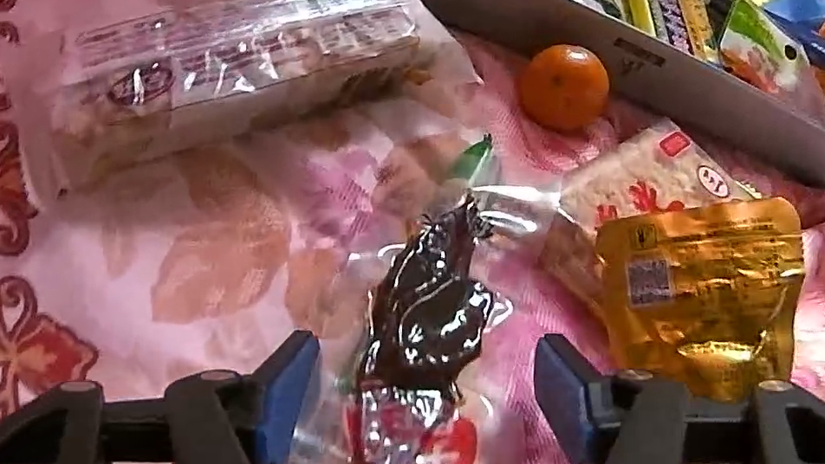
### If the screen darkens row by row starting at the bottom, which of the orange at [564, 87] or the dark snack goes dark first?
The dark snack.

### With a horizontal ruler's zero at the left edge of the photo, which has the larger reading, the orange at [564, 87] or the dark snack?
The orange.

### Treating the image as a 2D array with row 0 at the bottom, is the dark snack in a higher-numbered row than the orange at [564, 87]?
No.

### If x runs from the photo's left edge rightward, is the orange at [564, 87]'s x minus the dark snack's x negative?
No.

